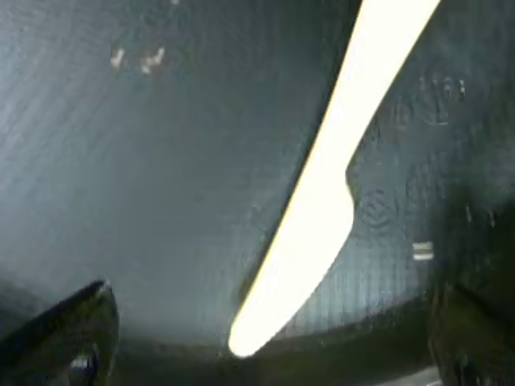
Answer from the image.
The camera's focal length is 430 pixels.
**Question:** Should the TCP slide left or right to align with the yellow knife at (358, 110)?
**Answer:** right

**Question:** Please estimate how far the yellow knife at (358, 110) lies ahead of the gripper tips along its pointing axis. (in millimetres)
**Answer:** 62

